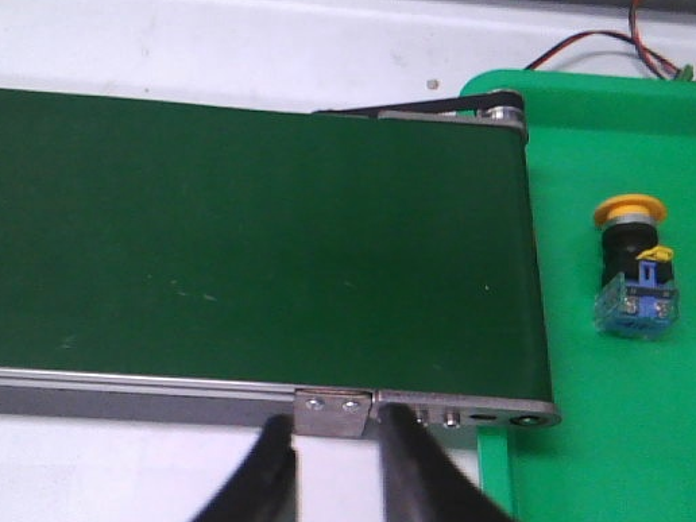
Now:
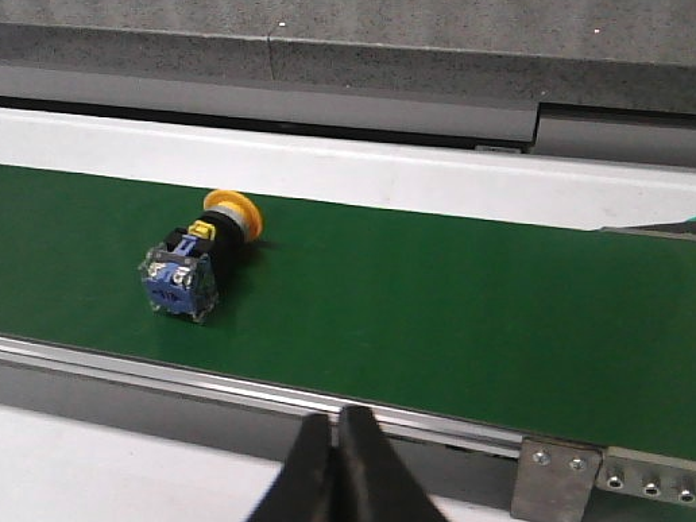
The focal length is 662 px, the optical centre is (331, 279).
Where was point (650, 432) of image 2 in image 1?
[419, 366]
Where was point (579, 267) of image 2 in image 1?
[355, 168]
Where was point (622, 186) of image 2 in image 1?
[412, 26]
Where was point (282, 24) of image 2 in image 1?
out of view
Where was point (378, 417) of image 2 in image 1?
[137, 385]
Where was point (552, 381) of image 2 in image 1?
[325, 318]
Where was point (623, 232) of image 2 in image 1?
[403, 116]
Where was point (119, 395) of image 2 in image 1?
out of view
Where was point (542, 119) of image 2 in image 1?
out of view
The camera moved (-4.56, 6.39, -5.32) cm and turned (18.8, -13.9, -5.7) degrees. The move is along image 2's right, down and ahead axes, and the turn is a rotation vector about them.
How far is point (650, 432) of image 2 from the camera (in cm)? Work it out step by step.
In image 1: (419, 366)
Lens distortion: small
Without the rotation = (419, 366) rotated by (-18.8, 13.9, 5.7) degrees = (590, 641)
Disparity in y = 641 - 432 = 209 px
Pixels from centre = 641 - 279 = 362 px
Depth = (focal length * move down - pixels from centre * move ahead) / disparity = (662 * 6.39 - 362 * (-5.32)) / 209 = (4230.18 - (-1925.84)) / 209 = 6156.02 / 209 = 29.5 cm
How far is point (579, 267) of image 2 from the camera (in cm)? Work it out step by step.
In image 1: (355, 168)
Lens distortion: small
Without the rotation = (355, 168) rotated by (-18.8, 13.9, 5.7) degrees = (522, 399)
Disparity in y = 399 - 267 = 132 px
Pixels from centre = 399 - 279 = 120 px
Depth = (focal length * move down - pixels from centre * move ahead) / disparity = (662 * 6.39 - 120 * (-5.32)) / 132 = (4230.18 - (-638.4)) / 132 = 4868.58 / 132 = 36.9 cm
